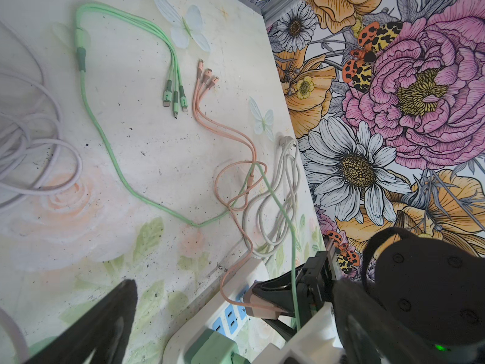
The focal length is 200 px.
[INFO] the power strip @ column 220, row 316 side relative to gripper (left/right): left
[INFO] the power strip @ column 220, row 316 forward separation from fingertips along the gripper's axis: 10 cm
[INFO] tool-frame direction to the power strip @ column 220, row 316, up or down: down
